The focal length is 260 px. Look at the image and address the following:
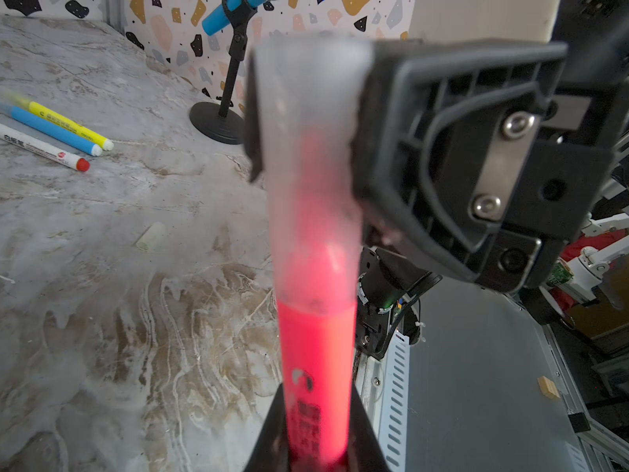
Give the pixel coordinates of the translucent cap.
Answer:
(311, 163)

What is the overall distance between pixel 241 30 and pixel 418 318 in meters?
0.551

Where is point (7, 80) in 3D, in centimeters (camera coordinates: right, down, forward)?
(-42.2, -20.1, 38.5)

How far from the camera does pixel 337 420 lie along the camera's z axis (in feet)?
0.192

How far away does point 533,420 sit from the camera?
0.446 metres

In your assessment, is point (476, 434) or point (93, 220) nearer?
point (93, 220)

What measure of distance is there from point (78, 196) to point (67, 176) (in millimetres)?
35

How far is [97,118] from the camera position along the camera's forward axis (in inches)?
16.36

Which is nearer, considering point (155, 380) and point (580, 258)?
point (155, 380)

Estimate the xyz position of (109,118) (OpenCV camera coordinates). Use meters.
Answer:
(-0.317, -0.169, 0.427)

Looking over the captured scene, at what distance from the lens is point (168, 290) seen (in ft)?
0.989

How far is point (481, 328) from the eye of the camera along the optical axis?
21.46 inches

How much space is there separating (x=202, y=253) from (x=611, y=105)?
1.200 feet

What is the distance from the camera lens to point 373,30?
52.8 centimetres

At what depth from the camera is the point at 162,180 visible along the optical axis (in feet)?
1.305

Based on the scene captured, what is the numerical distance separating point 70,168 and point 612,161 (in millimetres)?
476

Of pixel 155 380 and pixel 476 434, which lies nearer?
pixel 155 380

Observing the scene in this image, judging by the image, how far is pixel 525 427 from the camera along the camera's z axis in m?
0.426
